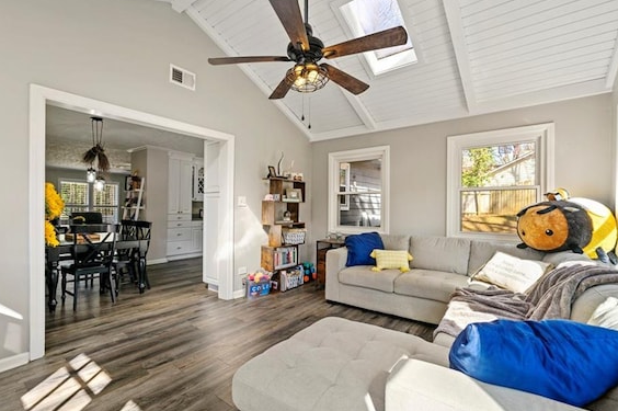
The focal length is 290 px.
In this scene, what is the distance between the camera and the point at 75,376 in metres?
1.96

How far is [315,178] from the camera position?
525cm

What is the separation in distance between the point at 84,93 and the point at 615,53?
4.85 metres

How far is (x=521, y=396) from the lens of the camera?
93 centimetres

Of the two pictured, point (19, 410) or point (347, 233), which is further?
point (347, 233)

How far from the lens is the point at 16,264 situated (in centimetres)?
213

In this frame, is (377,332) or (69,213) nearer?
(377,332)

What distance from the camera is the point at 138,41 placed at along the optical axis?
2.91 metres

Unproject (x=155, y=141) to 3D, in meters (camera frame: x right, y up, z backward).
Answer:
(-3.09, 1.27, -5.69)

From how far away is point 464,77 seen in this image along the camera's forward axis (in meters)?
3.35

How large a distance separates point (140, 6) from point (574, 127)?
4.79 m

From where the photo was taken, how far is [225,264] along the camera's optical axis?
12.5ft

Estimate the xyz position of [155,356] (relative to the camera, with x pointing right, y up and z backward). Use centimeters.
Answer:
(-124, -121, -227)

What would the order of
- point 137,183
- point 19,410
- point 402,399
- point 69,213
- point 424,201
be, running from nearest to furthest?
point 402,399 < point 19,410 < point 424,201 < point 137,183 < point 69,213

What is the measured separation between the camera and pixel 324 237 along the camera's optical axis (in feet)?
16.7

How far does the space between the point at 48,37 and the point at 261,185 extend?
267cm

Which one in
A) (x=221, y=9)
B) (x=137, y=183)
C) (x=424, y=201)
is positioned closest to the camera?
(x=221, y=9)

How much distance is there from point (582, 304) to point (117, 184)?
1106 cm

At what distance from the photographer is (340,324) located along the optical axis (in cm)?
195

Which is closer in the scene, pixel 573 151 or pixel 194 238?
pixel 573 151

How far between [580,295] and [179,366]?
8.43 ft

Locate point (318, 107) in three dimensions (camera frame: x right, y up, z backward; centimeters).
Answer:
(13, 150, -452)

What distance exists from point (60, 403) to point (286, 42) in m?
3.87
